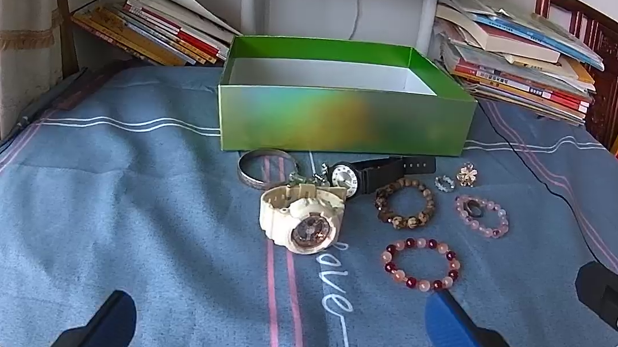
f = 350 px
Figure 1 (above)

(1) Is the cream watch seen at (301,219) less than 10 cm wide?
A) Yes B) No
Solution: A
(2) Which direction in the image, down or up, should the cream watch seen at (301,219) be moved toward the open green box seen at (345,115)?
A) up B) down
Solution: A
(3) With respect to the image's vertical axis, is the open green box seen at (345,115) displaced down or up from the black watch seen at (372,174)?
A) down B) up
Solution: B
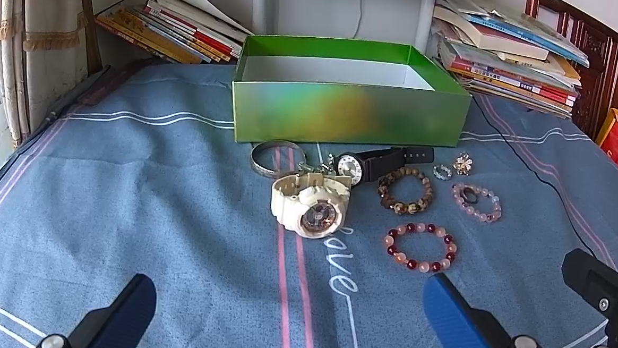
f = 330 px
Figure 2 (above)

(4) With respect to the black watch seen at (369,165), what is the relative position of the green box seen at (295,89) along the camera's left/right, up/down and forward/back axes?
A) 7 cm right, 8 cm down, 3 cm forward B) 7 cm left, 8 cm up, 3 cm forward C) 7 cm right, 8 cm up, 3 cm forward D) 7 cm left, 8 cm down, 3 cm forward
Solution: B
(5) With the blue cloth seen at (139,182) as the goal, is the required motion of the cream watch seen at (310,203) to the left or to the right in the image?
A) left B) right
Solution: A
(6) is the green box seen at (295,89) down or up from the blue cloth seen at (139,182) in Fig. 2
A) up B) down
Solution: A
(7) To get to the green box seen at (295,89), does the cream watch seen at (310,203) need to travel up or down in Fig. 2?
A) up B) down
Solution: A
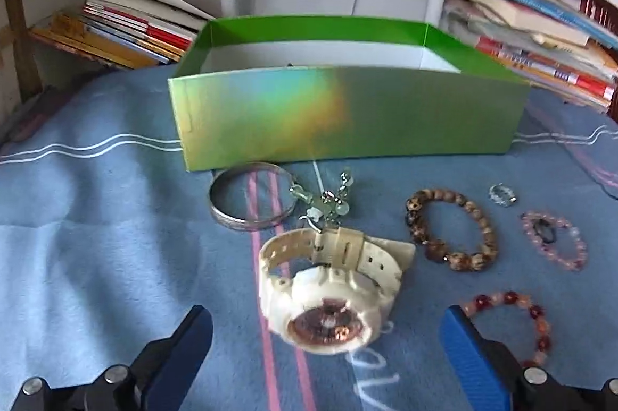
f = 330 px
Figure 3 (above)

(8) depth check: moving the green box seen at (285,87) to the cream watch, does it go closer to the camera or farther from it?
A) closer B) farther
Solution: A
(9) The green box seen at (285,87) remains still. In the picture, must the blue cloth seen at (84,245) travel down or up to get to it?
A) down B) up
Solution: B
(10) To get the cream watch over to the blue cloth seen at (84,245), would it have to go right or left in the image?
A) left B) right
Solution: A
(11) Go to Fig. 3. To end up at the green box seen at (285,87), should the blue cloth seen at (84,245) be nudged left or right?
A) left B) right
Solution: B
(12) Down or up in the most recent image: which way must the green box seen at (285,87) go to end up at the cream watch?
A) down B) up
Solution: A
